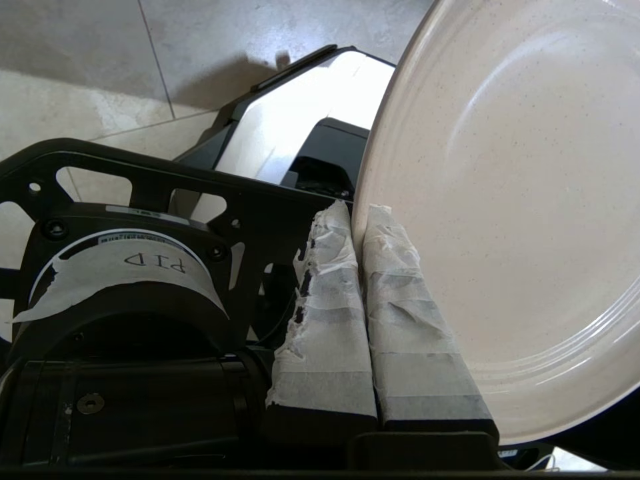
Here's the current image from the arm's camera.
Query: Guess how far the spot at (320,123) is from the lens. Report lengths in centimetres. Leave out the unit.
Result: 57.4
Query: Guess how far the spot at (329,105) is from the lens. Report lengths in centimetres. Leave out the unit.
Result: 57.0
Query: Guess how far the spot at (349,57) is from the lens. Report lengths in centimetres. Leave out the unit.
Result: 54.9
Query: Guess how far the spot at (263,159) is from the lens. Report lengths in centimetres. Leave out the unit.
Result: 56.8
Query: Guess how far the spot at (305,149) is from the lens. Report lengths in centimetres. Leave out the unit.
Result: 58.7
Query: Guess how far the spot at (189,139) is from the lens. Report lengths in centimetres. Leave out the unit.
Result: 76.3
